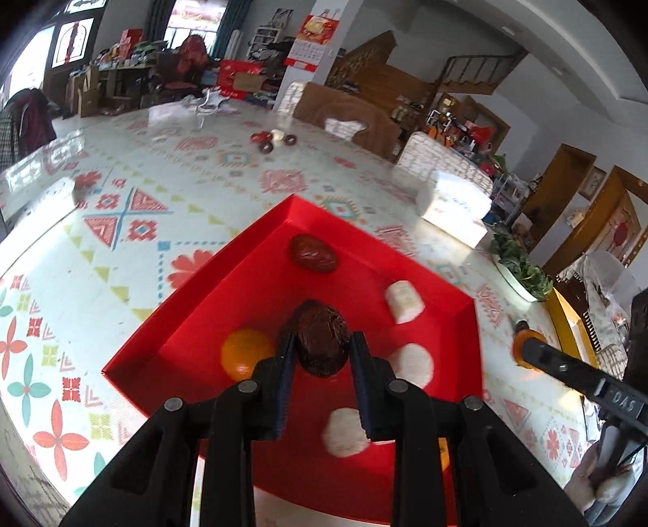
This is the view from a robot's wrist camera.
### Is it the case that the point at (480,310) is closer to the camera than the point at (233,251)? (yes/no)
no

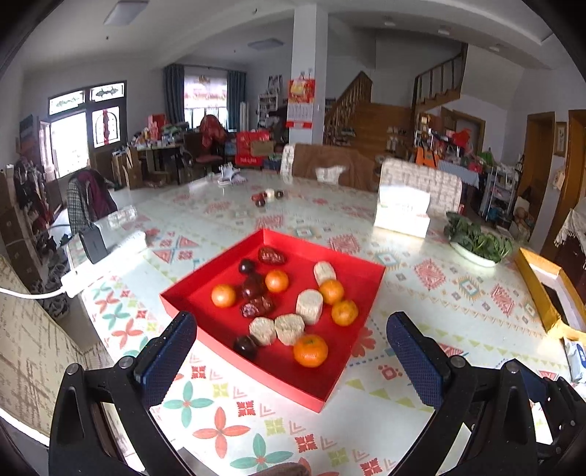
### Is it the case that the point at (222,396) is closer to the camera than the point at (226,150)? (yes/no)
yes

